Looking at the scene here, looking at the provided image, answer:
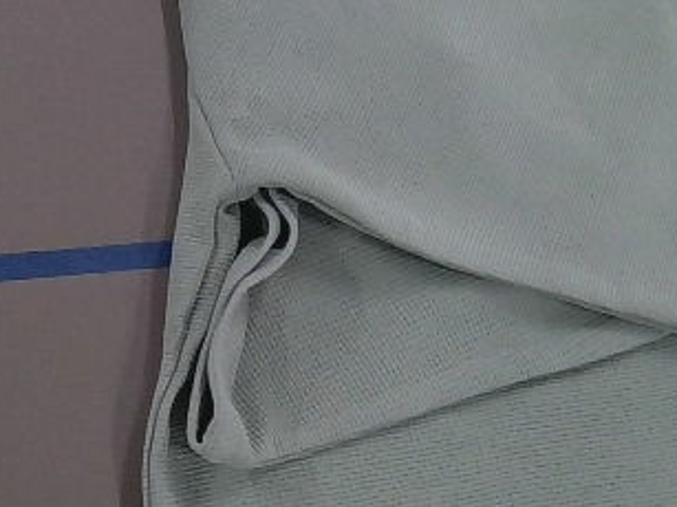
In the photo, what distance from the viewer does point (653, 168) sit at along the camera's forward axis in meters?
0.424

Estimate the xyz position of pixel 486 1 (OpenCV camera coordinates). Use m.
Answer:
(0.058, -0.101, 0.434)

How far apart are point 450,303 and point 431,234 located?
0.087 ft

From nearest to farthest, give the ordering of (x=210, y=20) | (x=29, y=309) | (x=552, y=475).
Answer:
1. (x=29, y=309)
2. (x=552, y=475)
3. (x=210, y=20)

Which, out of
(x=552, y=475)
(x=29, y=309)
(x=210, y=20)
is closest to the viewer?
(x=29, y=309)

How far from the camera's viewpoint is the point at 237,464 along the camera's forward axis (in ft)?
1.088

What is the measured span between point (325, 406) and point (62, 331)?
0.095 metres

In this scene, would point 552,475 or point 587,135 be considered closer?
point 552,475

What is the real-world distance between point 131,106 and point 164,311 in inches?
3.17

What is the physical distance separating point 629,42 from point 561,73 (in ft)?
0.116

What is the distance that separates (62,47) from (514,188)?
0.179 metres

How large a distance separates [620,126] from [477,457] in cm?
14.8

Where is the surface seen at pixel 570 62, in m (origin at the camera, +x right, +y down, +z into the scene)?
(0.091, -0.075, 0.433)

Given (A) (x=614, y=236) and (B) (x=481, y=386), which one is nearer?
(B) (x=481, y=386)

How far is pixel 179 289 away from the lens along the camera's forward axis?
0.359 metres

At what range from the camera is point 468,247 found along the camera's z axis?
0.390 metres

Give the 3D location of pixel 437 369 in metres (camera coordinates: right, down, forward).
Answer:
(0.035, 0.042, 0.373)

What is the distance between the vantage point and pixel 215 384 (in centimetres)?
32.9

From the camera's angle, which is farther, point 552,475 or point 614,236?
point 614,236

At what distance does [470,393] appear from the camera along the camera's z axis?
1.226ft

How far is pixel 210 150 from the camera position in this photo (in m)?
0.383

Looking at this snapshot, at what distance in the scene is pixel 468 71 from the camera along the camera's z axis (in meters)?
0.420

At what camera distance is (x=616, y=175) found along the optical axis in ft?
1.372
